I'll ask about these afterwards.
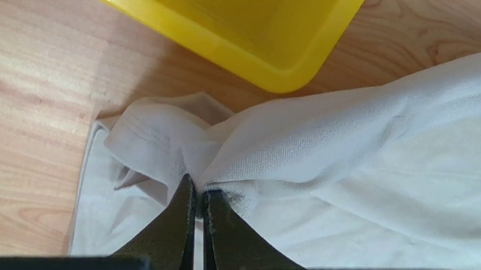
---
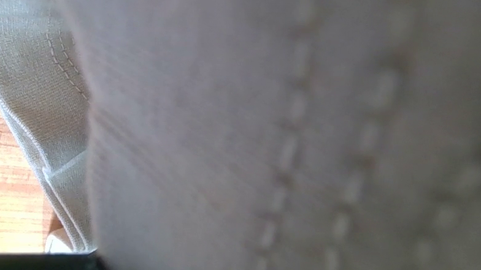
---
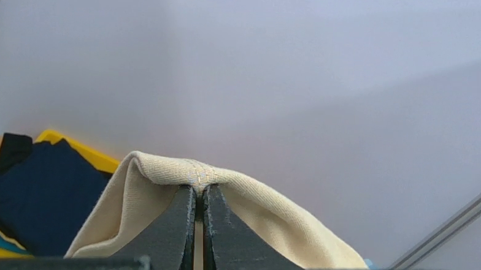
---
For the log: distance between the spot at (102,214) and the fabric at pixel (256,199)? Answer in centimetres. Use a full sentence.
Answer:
The Euclidean distance from the spot at (102,214) to the fabric at pixel (256,199) measures 6.2 centimeters.
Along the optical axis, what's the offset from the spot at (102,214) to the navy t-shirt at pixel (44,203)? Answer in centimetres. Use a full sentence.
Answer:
From the camera, the navy t-shirt at pixel (44,203) is more distant than the spot at (102,214) by 52.6 centimeters.
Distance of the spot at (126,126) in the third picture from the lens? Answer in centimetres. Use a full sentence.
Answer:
The camera is separated from the spot at (126,126) in the third picture by 86.2 centimeters.
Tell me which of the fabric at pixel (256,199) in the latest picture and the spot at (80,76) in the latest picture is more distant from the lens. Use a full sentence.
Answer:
Comparing how far the fabric at pixel (256,199) in the latest picture and the spot at (80,76) in the latest picture are from the camera, the farther is the spot at (80,76) in the latest picture.
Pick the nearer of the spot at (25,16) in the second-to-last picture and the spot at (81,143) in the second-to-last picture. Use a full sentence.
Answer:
Weighing the spot at (25,16) in the second-to-last picture against the spot at (81,143) in the second-to-last picture for camera distance, the nearer is the spot at (25,16) in the second-to-last picture.
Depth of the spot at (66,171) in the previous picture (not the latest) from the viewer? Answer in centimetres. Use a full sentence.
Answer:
The photo places the spot at (66,171) in the previous picture (not the latest) at a depth of 12.8 centimeters.
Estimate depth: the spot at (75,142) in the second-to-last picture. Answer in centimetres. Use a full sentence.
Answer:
The photo places the spot at (75,142) in the second-to-last picture at a depth of 12.2 centimeters.
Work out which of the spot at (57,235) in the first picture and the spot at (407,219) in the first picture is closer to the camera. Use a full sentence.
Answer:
Out of the spot at (57,235) in the first picture and the spot at (407,219) in the first picture, closest to the camera is the spot at (57,235) in the first picture.
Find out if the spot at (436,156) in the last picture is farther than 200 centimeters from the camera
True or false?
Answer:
False
